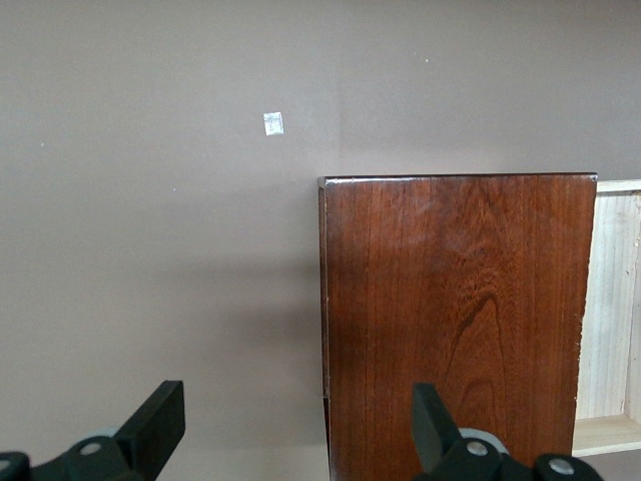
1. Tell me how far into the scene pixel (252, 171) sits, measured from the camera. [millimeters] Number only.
542
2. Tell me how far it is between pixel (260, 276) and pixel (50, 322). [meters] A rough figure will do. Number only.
0.31
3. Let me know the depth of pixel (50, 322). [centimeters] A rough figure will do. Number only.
56
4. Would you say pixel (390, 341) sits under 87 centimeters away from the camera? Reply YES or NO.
YES
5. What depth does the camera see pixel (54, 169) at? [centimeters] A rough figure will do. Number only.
53
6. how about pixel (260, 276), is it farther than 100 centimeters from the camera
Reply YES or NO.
NO
